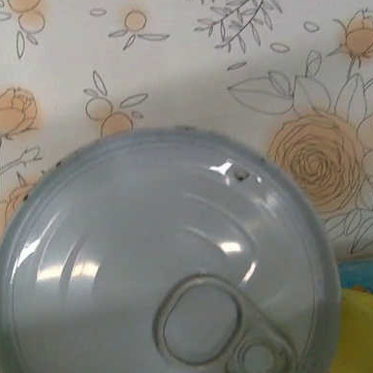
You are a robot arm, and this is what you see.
(1) How does the arm need to move the fingertips, in the gripper frame, to reach the tin located at (166, 269)?
a. 0.1 inches to the right, then 0.8 inches up, then 0.3 inches back b. 0.1 inches to the right, then 0.8 inches down, then 0.3 inches back
Solution: a
